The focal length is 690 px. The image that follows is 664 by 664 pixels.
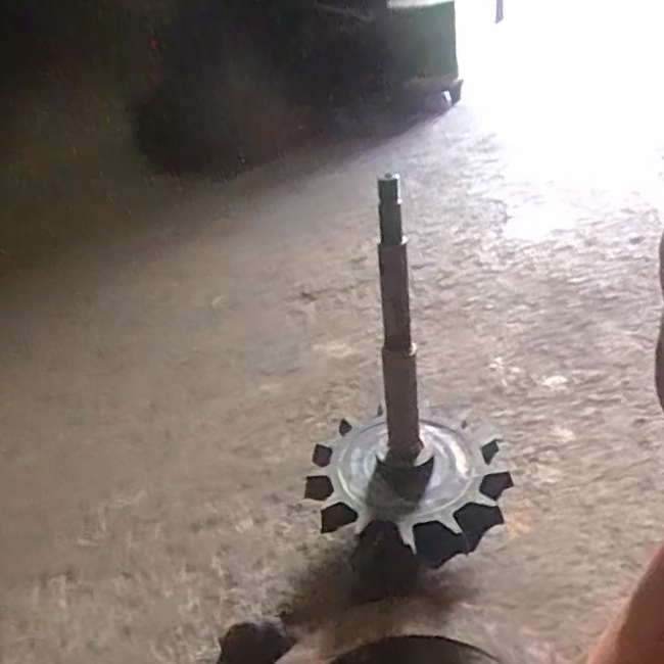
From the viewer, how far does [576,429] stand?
1.027m

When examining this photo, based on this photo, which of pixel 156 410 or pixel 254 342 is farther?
pixel 254 342

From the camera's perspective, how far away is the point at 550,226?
1676 mm

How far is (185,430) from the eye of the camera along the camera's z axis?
1.143 meters

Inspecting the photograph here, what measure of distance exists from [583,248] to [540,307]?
0.249 m

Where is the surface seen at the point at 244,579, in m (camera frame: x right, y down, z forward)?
(-0.111, 0.314, 0.873)

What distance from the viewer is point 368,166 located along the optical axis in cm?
211.5

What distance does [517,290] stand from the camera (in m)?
1.453

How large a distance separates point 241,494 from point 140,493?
0.157m

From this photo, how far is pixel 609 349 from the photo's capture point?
1.184 metres

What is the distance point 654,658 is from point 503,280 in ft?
3.765

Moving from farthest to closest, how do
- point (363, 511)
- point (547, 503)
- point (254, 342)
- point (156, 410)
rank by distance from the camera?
1. point (254, 342)
2. point (156, 410)
3. point (547, 503)
4. point (363, 511)

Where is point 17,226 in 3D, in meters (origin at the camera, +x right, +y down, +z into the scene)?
(-0.559, -0.188, 1.226)

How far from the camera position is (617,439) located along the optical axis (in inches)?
39.38

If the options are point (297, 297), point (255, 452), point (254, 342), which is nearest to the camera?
point (255, 452)

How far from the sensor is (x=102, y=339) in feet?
4.466

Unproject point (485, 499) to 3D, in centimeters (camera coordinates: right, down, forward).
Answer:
(18.2, 19.7, 81.4)

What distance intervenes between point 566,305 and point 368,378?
1.418 ft

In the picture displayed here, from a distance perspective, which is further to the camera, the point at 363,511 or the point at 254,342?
the point at 254,342

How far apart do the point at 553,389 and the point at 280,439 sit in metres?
0.450

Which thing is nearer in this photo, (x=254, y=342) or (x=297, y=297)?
(x=254, y=342)

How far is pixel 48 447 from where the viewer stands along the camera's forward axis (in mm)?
1126

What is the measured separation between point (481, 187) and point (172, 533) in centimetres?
135.7
